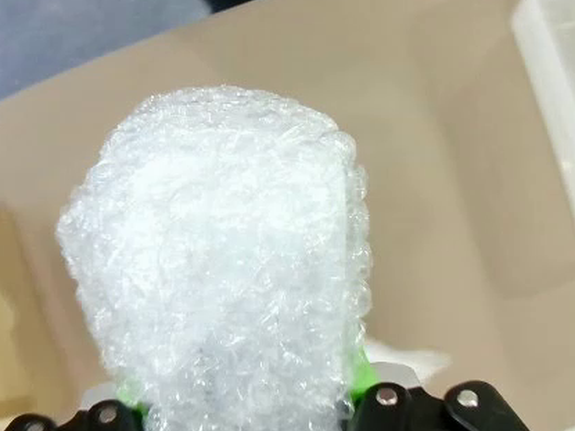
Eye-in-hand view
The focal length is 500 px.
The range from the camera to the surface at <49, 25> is 146 centimetres.
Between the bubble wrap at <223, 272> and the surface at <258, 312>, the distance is 1 centimetre.
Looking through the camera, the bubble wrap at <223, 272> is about 10 centimetres away.
